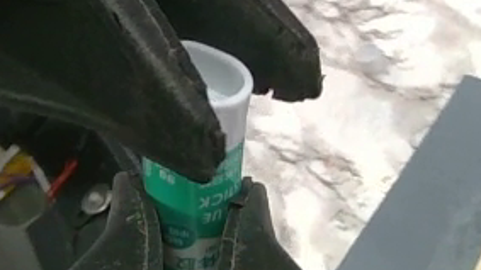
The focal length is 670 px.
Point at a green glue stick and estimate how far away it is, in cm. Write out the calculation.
Position in the image: (191, 208)
Endpoints: (145, 187), (228, 207)
Apparent span = √((228 − 145)² + (207 − 187)²) = 85 px
Physical span ≈ 1.6 cm
Depth = focal length × physical span / apparent span = 670 × 1.6 / 85 = 12.6 cm
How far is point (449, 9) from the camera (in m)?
0.569
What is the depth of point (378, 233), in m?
0.491
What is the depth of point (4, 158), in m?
0.712
